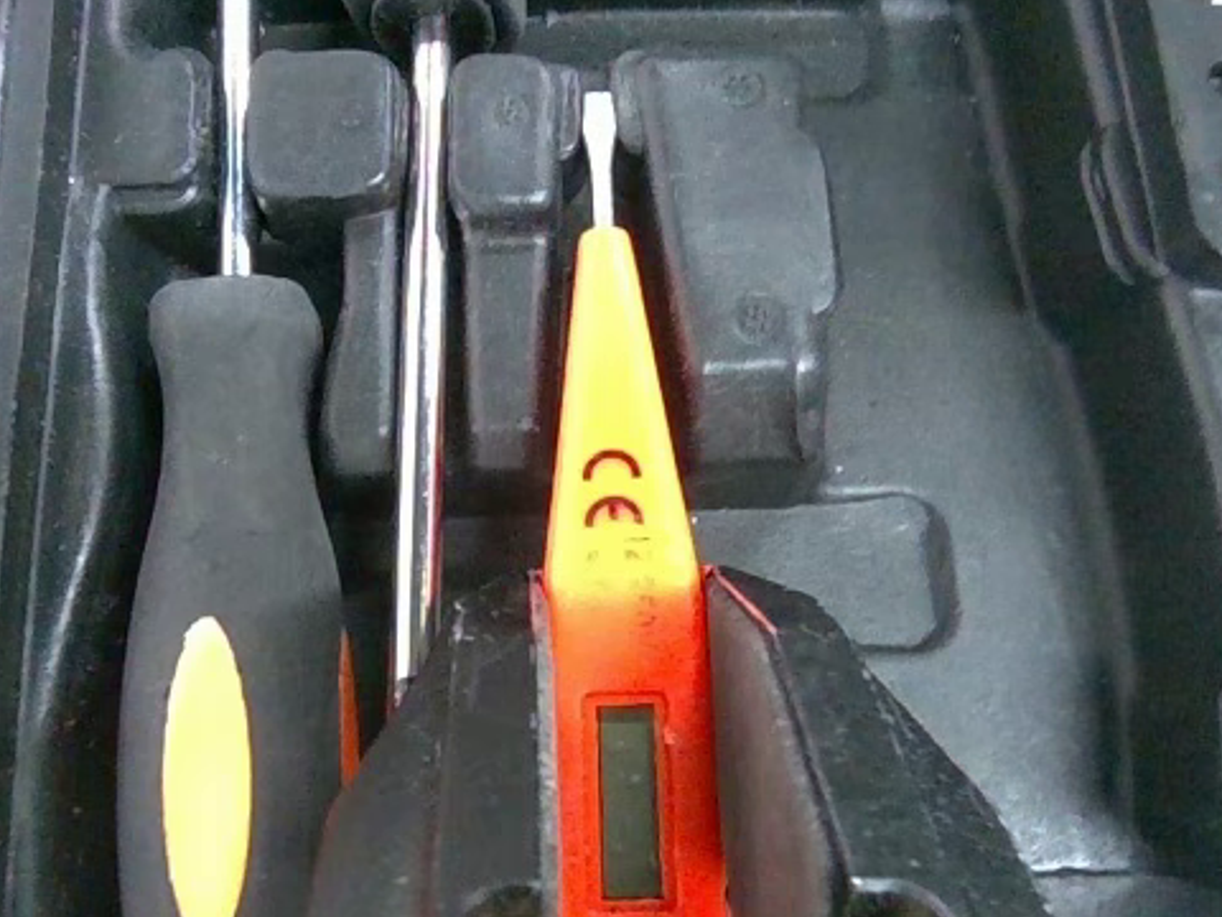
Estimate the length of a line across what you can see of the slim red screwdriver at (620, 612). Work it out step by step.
Actual span ≈ 1.5 cm
Edge pixels: (546, 614), (703, 611)
Span in pixels = sqrt((703 - 546)^2 + (614 - 611)^2) = 157 px
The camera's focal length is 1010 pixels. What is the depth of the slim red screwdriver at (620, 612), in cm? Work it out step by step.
Distance = focal length * actual span / span in pixels = 1010 * 1.5 / 157 = 9.6 cm
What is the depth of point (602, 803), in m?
0.089
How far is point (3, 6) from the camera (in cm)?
11.3
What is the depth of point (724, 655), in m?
0.089
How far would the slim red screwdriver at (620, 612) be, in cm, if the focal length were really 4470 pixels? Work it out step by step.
Distance = focal length * actual span / span in pixels = 4470 * 1.5 / 157 = 42.7 cm
